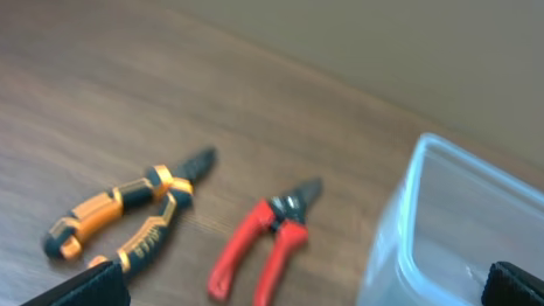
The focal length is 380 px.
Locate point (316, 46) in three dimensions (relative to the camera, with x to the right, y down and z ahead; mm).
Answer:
(73, -171, 600)

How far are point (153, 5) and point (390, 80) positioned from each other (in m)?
0.39

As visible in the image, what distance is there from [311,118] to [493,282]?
16.32 inches

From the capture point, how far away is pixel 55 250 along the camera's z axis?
0.25 m

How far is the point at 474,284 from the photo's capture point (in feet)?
1.16

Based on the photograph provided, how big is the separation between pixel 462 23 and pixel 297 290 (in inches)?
18.21

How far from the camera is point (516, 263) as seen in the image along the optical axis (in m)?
0.36

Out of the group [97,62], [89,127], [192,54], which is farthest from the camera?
[192,54]

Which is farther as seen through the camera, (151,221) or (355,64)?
(355,64)

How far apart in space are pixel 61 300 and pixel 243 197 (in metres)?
0.27

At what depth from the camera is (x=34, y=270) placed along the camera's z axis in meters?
0.24

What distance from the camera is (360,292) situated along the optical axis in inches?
12.00

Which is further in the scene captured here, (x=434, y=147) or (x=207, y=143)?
(x=207, y=143)

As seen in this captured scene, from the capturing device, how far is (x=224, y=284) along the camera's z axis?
0.27 metres

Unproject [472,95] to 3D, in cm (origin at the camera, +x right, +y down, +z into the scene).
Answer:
(32.7, -9.5, 58.7)

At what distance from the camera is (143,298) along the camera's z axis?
0.25 m

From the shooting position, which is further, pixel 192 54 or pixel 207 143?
pixel 192 54

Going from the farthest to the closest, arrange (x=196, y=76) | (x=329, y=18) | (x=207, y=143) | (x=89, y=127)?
(x=329, y=18) > (x=196, y=76) > (x=207, y=143) > (x=89, y=127)

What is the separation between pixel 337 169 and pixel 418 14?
0.29 m

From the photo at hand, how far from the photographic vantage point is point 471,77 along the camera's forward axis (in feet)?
1.88

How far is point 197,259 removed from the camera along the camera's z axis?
0.28 m

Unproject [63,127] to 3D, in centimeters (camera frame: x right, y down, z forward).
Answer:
(-17.7, -2.2, 34.1)

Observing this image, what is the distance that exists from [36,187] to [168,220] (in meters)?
0.10
